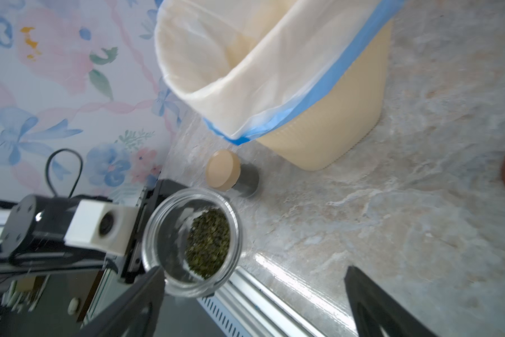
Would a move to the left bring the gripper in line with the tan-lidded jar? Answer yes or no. yes
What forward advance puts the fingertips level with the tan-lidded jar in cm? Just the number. 26.7
